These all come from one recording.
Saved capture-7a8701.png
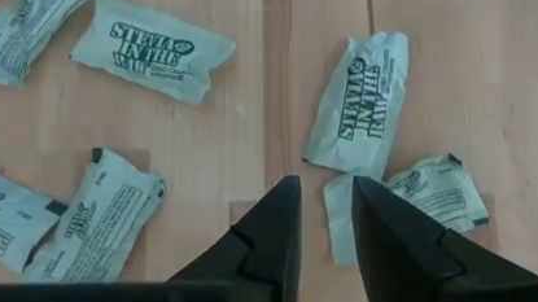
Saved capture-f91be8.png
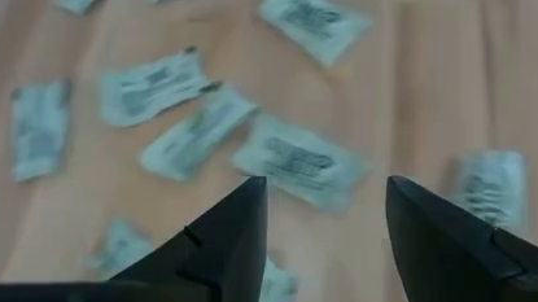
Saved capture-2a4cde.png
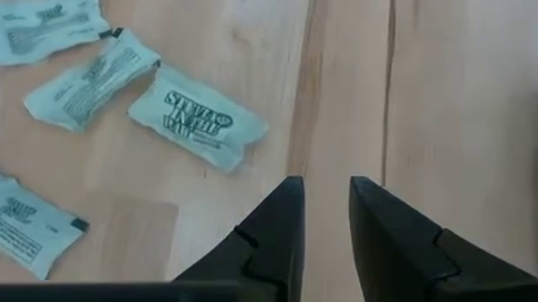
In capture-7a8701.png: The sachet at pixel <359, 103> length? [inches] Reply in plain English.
Around 2.3 inches, longest side.
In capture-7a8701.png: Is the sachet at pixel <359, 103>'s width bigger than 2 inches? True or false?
false
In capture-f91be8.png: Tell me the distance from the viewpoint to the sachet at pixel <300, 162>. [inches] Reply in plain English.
7.6 inches or so.
